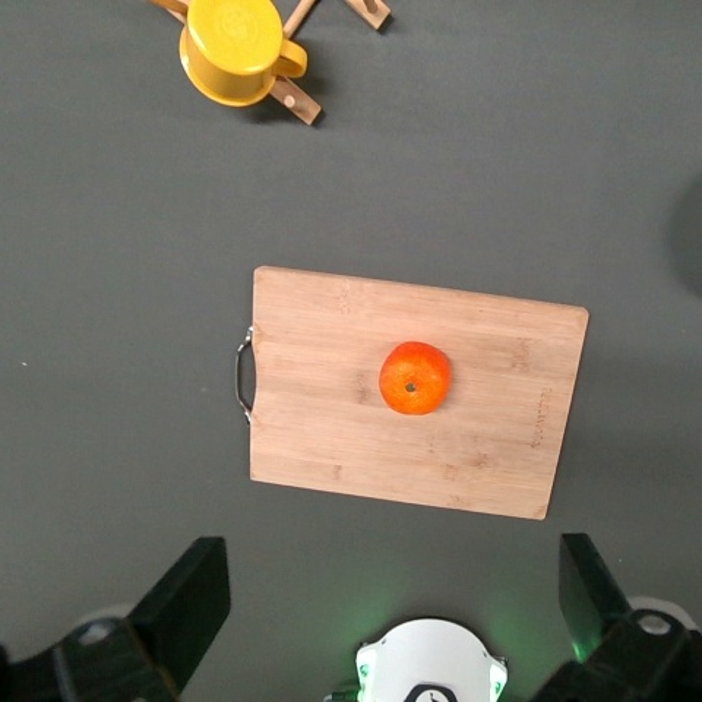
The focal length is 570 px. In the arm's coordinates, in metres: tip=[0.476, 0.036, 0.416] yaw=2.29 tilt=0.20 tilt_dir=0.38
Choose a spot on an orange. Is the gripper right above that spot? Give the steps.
Orange: at (416, 376)
Where the gripper would land: (448, 306)
Error right in the image ~ -0.028 m
Error up in the image ~ -0.054 m
Image right, in the arm's axes = (cos(yaw), sin(yaw)) = (cos(2.29), sin(2.29)) = (-0.659, 0.752)
Image up, in the arm's axes = (-sin(yaw), cos(yaw)) = (-0.752, -0.659)
Move = error right * image right + error up * image up = -0.028 * (-0.659, 0.752) + (-0.054) * (-0.752, -0.659) = (0.059, 0.015) m
Target = tip + move = (0.476, 0.036) + (0.059, 0.015) = (0.535, 0.051) m
Length of the move = sqrt(0.059**2 + 0.015**2) = 0.061 m
Lined up (within 0.02 m)? 0.061 >= 0.02, so no
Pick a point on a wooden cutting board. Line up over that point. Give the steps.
Wooden cutting board: at (480, 454)
Where the gripper would land: (448, 306)
Error right in the image ~ 0.033 m
Error up in the image ~ -0.160 m
Image right, in the arm's axes = (cos(yaw), sin(yaw)) = (cos(2.29), sin(2.29)) = (-0.659, 0.752)
Image up, in the arm's axes = (-sin(yaw), cos(yaw)) = (-0.752, -0.659)
Move = error right * image right + error up * image up = 0.033 * (-0.659, 0.752) + (-0.160) * (-0.752, -0.659) = (0.099, 0.130) m
Target = tip + move = (0.476, 0.036) + (0.099, 0.130) = (0.575, 0.166) m
Length of the move = sqrt(0.099**2 + 0.130**2) = 0.163 m
Lined up already (within 0.02 m)? 0.163 >= 0.02, so no
